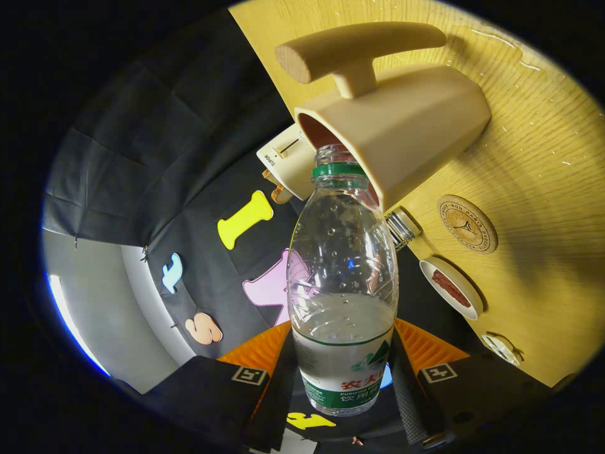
how far away is point 319,83 from the camera in this shot
In centimeters, please.
Answer:
33.1
how far away is point 475,168 from the camera in this shot
In centimeters, please.
Answer:
13.1
how far away is point 191,228 from the camera in this shot
In centimeters, please.
Answer:
94.0
how far away is point 412,285 from the camera in this shot
In centimeters, please.
Answer:
58.8
how far away is point 217,290 from the camera in this shot
In centimeters, please.
Answer:
83.9
